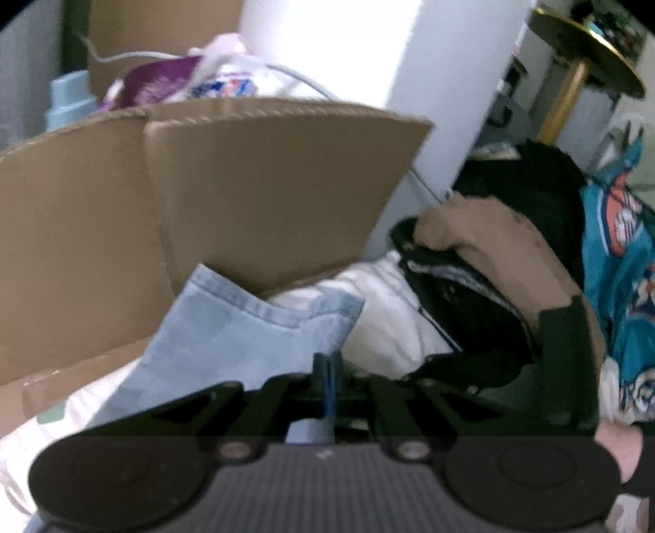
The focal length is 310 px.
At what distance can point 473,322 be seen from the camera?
0.893 feet

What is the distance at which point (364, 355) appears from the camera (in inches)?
10.72

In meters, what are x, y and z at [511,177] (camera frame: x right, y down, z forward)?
(0.336, -0.180, 0.443)

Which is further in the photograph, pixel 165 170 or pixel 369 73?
pixel 369 73

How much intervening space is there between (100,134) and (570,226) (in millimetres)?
578

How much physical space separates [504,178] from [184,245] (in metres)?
0.509

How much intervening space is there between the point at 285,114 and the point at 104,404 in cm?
25.5

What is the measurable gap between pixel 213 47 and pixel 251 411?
0.384 meters

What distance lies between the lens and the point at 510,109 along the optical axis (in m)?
0.549

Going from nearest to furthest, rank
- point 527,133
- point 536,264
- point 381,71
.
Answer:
1. point 381,71
2. point 536,264
3. point 527,133

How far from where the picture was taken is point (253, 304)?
0.268m

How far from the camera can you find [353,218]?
0.956ft

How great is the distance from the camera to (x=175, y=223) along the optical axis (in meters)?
0.190

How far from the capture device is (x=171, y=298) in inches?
9.91

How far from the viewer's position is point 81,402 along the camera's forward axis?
7.57 inches

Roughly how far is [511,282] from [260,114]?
23.5 cm

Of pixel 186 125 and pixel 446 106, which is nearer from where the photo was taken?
pixel 186 125

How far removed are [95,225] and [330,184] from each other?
18.6 cm

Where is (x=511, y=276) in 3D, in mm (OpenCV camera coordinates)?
(166, -2, 229)

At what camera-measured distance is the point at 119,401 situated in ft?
0.638

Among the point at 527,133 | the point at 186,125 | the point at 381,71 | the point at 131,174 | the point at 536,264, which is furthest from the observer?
the point at 527,133

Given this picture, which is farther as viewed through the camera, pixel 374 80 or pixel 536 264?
pixel 536 264

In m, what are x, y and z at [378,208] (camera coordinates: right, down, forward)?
(0.057, -0.071, 0.298)
